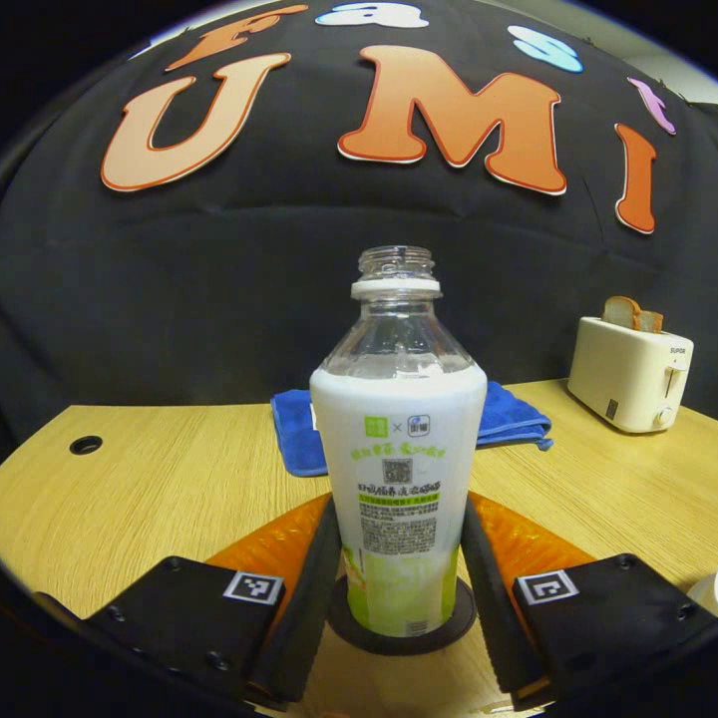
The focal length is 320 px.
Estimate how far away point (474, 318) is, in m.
0.50
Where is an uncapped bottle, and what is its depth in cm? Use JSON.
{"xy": [398, 449], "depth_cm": 9.1}
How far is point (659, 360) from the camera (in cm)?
34.5
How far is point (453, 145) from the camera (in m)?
0.37
